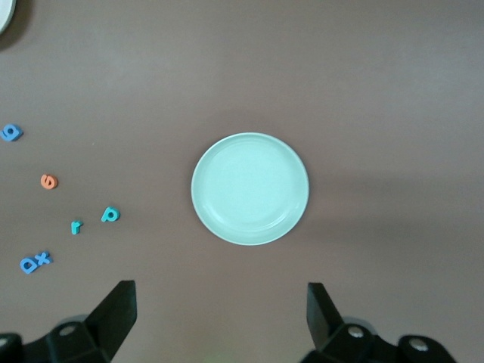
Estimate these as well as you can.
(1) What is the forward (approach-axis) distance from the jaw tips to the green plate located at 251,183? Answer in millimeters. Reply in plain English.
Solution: The forward distance from the fingertips along the gripper's pointing direction to the green plate located at 251,183 is 353 millimeters.
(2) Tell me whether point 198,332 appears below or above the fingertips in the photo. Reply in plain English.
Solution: Point 198,332 appears below the fingertips in the photo.
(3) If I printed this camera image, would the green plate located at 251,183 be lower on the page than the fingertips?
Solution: No.
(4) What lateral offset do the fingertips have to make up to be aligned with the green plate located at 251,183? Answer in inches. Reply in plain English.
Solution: The lateral offset of the green plate located at 251,183 from the gripper fingertips is 1.1 inches to the right.
